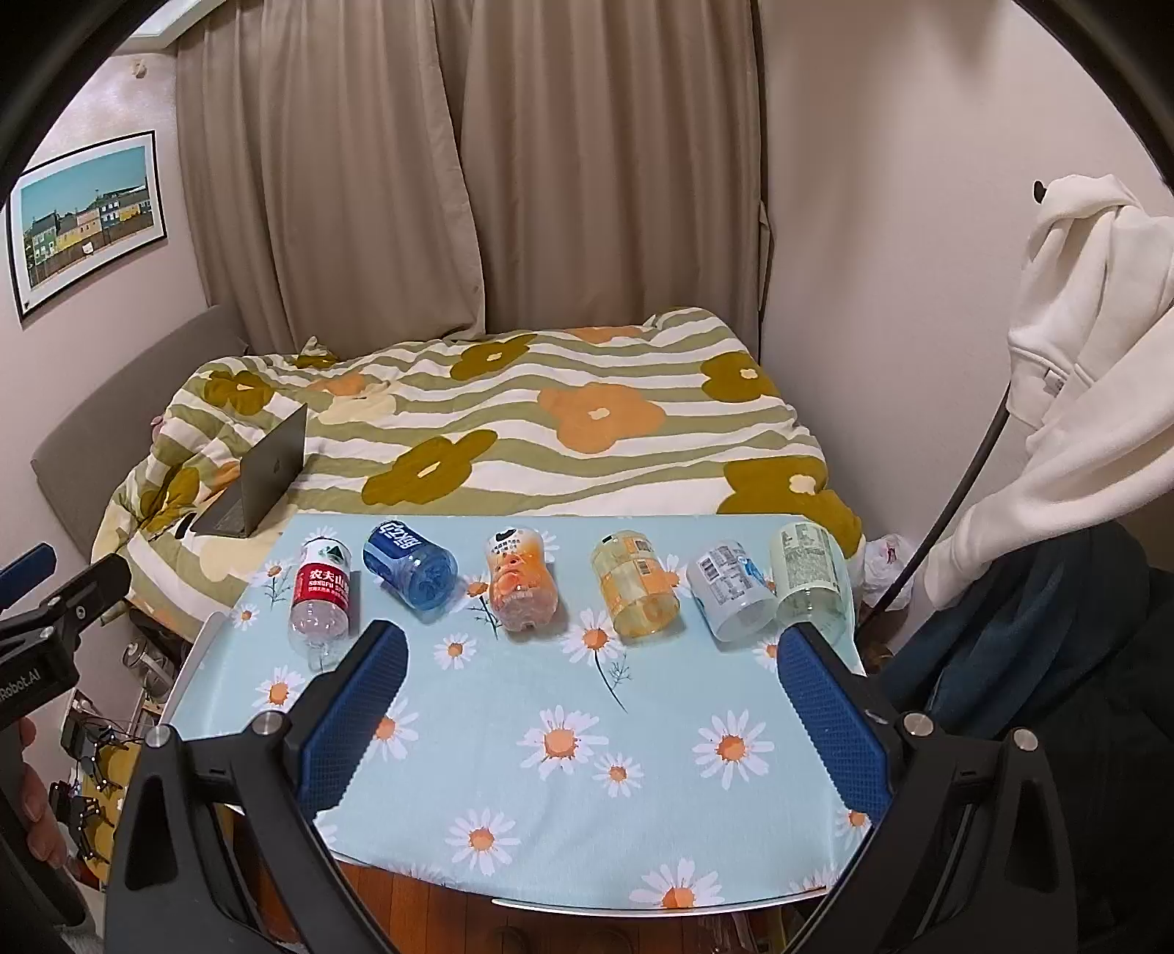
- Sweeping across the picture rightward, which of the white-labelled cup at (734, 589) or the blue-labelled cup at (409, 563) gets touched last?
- The white-labelled cup.
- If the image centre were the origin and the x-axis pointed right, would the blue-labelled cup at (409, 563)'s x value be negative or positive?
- Negative.
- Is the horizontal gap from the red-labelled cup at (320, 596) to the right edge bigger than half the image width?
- Yes.
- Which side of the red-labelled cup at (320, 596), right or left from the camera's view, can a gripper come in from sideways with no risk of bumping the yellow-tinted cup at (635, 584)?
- Left.
